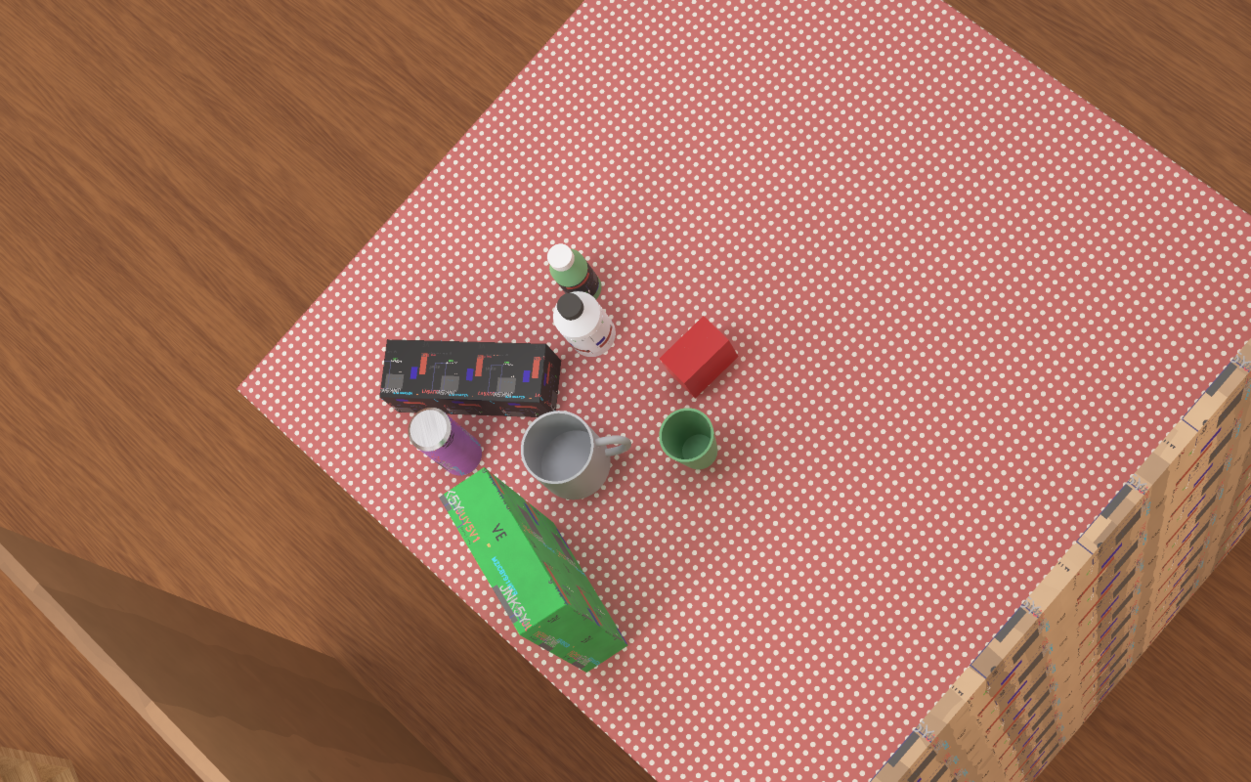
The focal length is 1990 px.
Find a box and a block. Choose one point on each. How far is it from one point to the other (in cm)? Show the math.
Box: pixel (470, 377), depth ≈ 240.4 cm
Block: pixel (699, 357), depth ≈ 235.1 cm
Difference across the image ≈ 27.5 cm
Depth difference = 240.4 − 235.1 = 5.3 cm
Straight-line distance = √(difference across the image² + depth difference²) = √(27.5² + 5.3²) = 28.0 cm
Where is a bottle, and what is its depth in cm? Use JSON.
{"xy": [573, 271], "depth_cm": 238.3}
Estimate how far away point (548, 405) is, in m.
2.41
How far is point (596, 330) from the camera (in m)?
2.39
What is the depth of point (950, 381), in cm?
234.6
